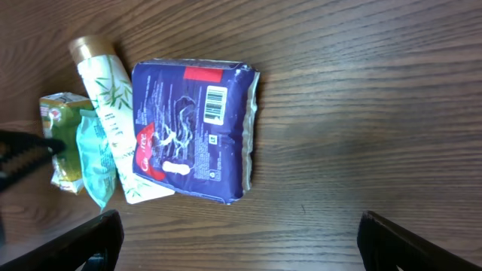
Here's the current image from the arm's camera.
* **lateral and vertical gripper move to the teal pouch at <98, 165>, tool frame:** 176 mm left, 89 mm down
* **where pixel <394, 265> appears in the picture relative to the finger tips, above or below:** below
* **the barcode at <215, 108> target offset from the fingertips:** 22 mm left, 2 mm up, 135 mm forward
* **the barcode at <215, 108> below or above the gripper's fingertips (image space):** above
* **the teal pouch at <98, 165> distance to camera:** 302 mm
